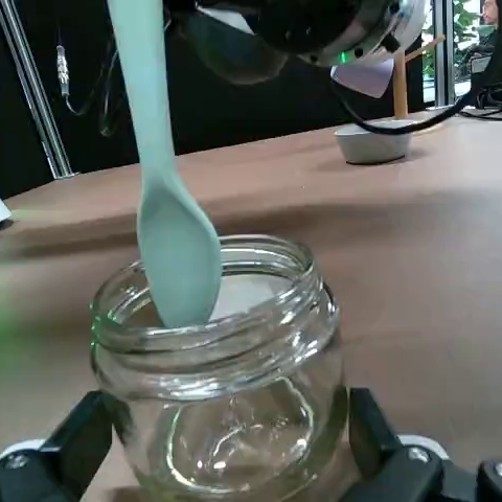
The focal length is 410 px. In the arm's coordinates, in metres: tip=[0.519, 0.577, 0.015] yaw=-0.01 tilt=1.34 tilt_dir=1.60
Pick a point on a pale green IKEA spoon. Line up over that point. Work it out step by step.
Pale green IKEA spoon: at (166, 208)
Going straight down, the gripper lands at: (233, 394)
Gap right in the image: about -0.006 m
Gap up in the image: about -0.002 m
Image right, in the arm's axes = (cos(yaw), sin(yaw)) = (cos(-0.01), sin(-0.01)) = (1.000, -0.010)
Image up, in the arm's axes = (-sin(yaw), cos(yaw)) = (0.010, 1.000)
Move = gap right * image right + gap up * image up = -0.006 * (1.000, -0.010) + (-0.002) * (0.010, 1.000) = (-0.006, -0.002) m
Target = tip + move = (0.519, 0.577) + (-0.006, -0.002) = (0.513, 0.575) m
Distance to move = sqrt((-0.006)^2 + (-0.002)^2) = 0.006 m
Lined up to begin with (within 0.02 m)? 0.006 < 0.02, so yes
